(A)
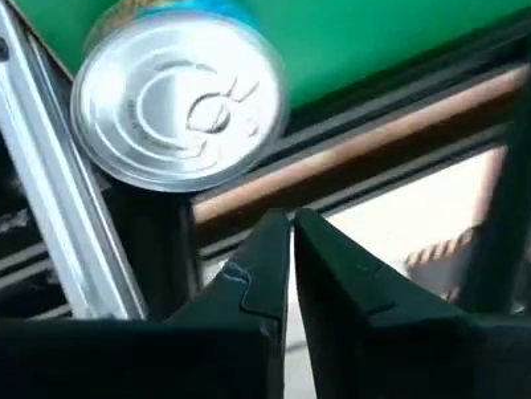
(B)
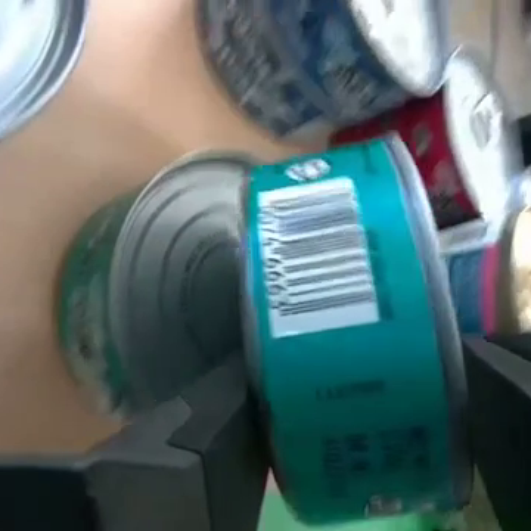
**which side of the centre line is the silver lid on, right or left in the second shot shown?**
right

